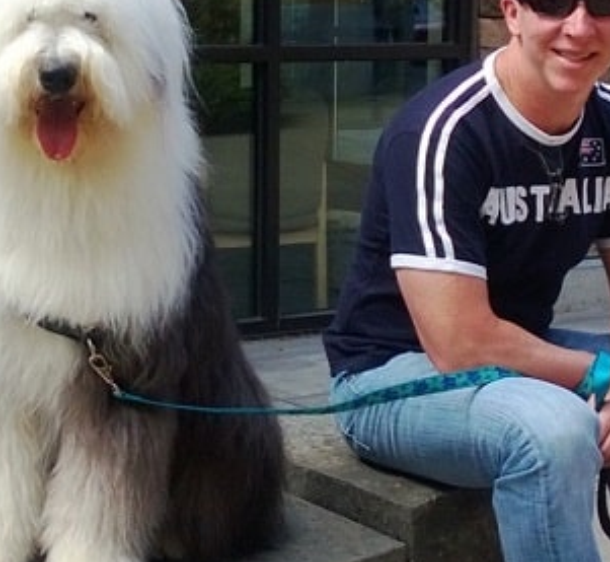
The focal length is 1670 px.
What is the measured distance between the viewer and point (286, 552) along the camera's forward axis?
327cm

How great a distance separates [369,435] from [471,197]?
564mm

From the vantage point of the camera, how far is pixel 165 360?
9.42 feet

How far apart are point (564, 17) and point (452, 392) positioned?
30.3 inches

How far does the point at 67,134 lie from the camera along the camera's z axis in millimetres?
2660

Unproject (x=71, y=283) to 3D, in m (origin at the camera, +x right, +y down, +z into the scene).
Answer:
(-0.39, 0.00, 2.78)

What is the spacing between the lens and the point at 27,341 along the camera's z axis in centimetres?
282

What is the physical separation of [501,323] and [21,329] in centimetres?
99

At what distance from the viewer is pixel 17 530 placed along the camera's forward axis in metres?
2.96

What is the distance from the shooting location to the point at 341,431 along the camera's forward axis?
12.1ft

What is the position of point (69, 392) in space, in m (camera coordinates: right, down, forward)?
(-0.40, 0.19, 2.83)

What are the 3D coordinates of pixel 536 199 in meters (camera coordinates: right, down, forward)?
(0.47, -0.16, 3.41)

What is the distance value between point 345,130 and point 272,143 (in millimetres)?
507

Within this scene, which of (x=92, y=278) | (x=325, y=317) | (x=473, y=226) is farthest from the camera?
(x=325, y=317)

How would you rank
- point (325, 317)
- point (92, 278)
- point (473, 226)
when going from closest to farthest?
point (92, 278), point (473, 226), point (325, 317)

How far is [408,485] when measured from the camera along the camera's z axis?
3476 mm

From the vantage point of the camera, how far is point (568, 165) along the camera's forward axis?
3.46 m

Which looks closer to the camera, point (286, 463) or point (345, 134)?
point (286, 463)

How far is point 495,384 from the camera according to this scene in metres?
3.20

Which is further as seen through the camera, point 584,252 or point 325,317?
point 325,317

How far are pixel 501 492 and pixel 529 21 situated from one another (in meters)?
0.94

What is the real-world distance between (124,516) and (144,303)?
0.38m

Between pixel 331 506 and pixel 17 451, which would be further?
pixel 331 506
